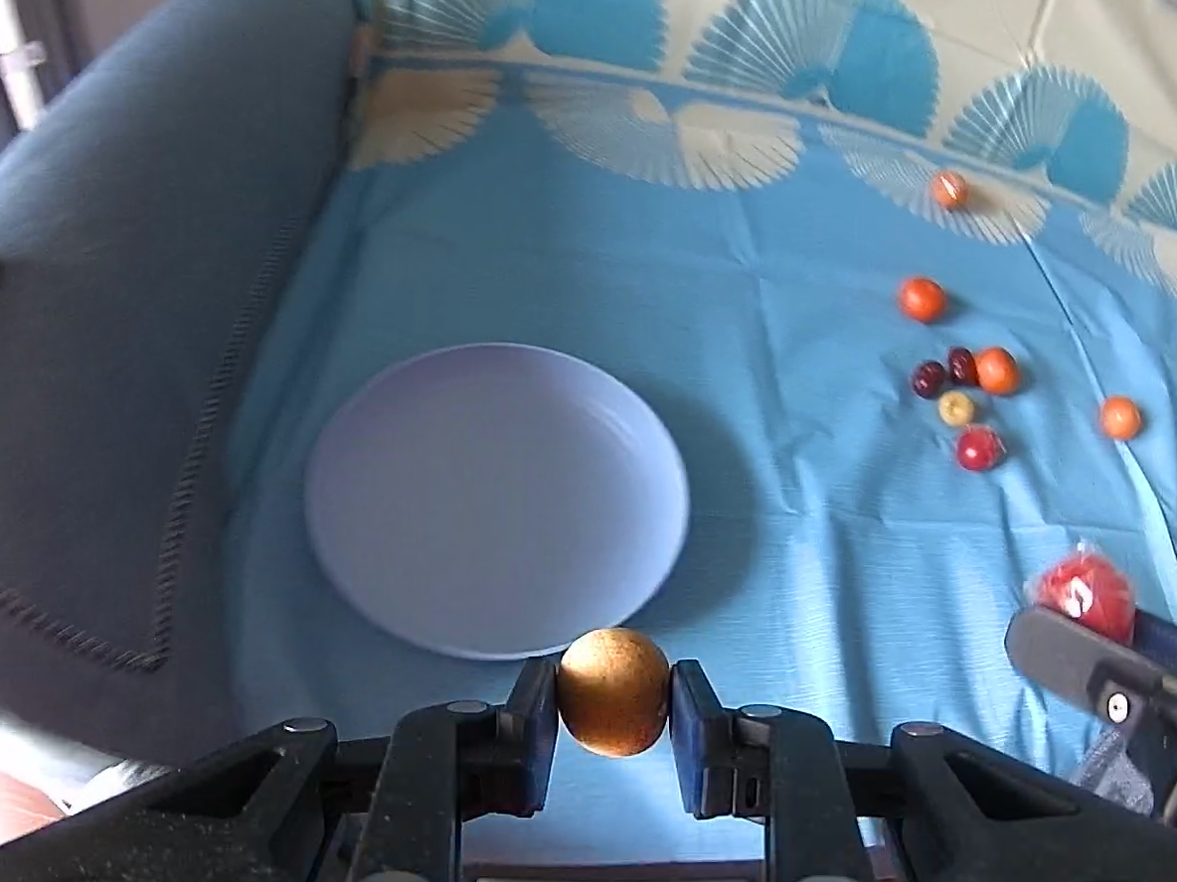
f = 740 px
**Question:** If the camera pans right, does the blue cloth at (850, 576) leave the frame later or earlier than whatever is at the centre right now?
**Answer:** later

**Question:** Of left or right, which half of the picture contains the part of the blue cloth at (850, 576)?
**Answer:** right

